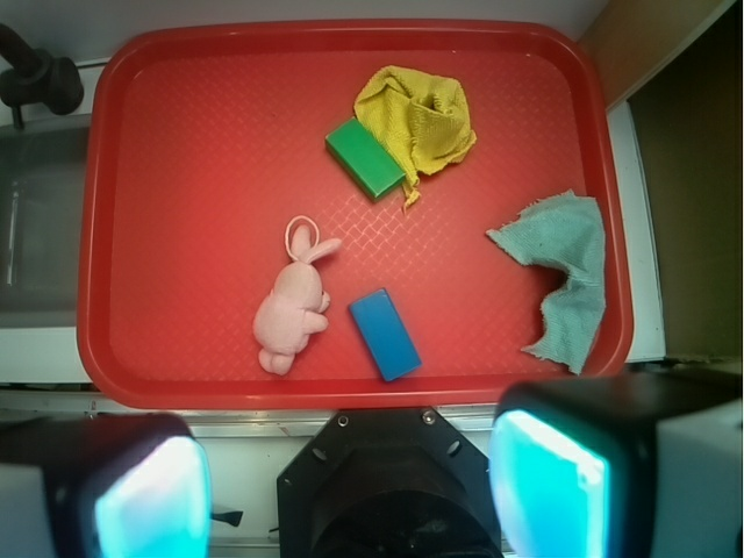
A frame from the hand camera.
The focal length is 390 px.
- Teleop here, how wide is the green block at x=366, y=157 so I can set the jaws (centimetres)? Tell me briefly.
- The green block at x=366, y=157 measures 2.9 centimetres across.
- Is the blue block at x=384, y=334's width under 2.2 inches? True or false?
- True
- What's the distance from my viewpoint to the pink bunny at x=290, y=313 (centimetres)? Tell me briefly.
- The estimated depth of the pink bunny at x=290, y=313 from the camera is 25.2 centimetres.
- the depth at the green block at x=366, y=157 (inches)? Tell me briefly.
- The distance between the lens and the green block at x=366, y=157 is 10.9 inches.
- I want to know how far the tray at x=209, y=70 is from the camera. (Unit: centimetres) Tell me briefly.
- In camera coordinates, the tray at x=209, y=70 has a depth of 29.4 centimetres.
